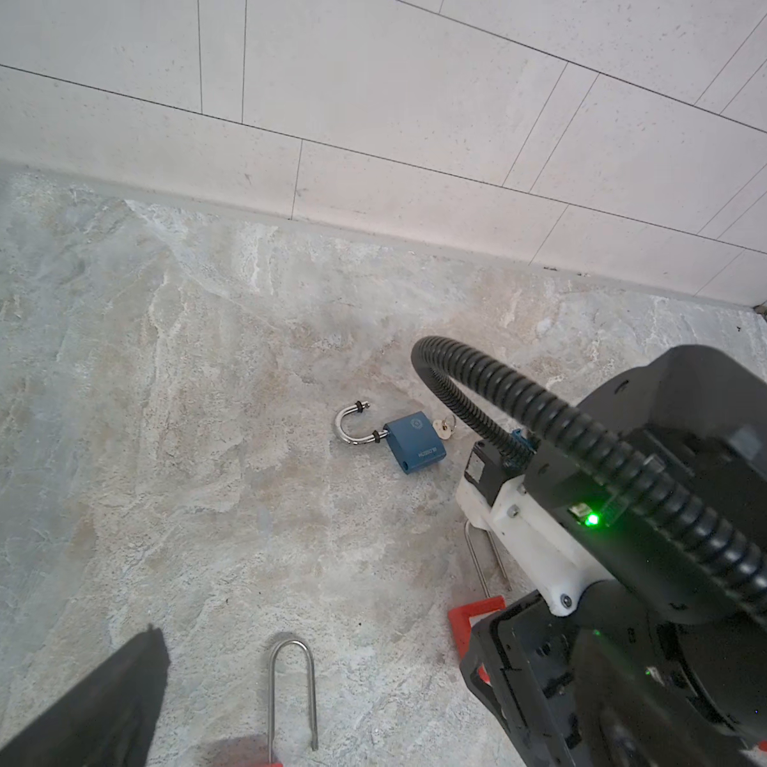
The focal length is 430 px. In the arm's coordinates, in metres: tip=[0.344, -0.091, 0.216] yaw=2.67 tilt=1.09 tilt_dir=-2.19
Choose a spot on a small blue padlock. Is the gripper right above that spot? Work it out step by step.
Small blue padlock: at (415, 443)
Spot straight below the gripper: (268, 702)
Gap right in the picture: about 0.101 m
Gap up in the picture: about 0.170 m
Picture right, in the arm's axes = (cos(yaw), sin(yaw)) = (cos(2.67), sin(2.67)) = (-0.891, 0.454)
Picture up, in the arm's axes = (-sin(yaw), cos(yaw)) = (-0.454, -0.891)
Move = gap right * picture right + gap up * picture up = 0.101 * (-0.891, 0.454) + 0.170 * (-0.454, -0.891) = (-0.167, -0.106) m
Target = tip + move = (0.344, -0.091) + (-0.167, -0.106) = (0.177, -0.197) m
Distance to move = sqrt((-0.167)^2 + (-0.106)^2) = 0.198 m
Lined up (within 0.02 m)? 0.198 >= 0.02, so no
